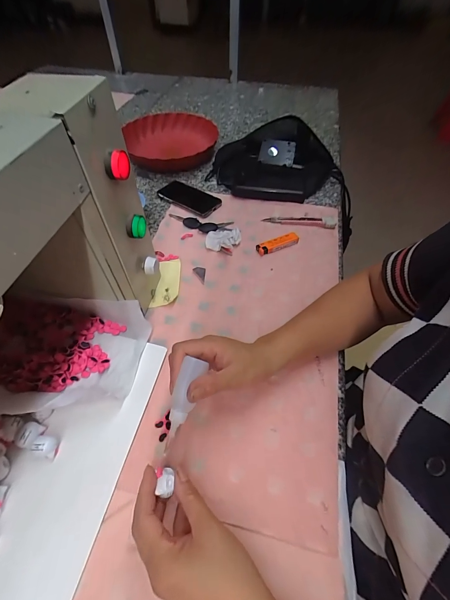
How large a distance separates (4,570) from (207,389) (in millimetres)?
249

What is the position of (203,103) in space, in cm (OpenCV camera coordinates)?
(-7.6, -68.6, 99.0)

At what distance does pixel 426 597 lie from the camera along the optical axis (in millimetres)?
182

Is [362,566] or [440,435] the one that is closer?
[440,435]

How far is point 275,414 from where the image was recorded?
1.154 ft

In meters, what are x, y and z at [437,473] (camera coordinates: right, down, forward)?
(0.157, 0.129, 0.211)

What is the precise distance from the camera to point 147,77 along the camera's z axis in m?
1.196

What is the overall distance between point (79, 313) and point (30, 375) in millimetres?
99

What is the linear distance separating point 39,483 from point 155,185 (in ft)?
1.937

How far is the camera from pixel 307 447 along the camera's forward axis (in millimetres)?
334

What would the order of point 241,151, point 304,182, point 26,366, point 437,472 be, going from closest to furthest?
point 437,472
point 26,366
point 304,182
point 241,151

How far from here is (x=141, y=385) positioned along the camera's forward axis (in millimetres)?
365

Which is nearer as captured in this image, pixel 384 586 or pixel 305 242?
pixel 384 586

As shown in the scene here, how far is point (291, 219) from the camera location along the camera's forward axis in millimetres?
576

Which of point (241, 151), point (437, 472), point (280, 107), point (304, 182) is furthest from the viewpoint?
point (280, 107)

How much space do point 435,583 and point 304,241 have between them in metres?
0.467

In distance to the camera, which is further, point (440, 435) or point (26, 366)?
point (26, 366)

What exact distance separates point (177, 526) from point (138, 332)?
0.227 metres

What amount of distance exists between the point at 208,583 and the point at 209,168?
727 millimetres

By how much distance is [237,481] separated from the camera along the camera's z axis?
31.2 cm

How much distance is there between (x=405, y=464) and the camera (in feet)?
0.756

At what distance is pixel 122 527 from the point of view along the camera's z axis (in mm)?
291

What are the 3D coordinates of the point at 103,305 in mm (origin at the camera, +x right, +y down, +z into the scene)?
(-167, 8, 388)
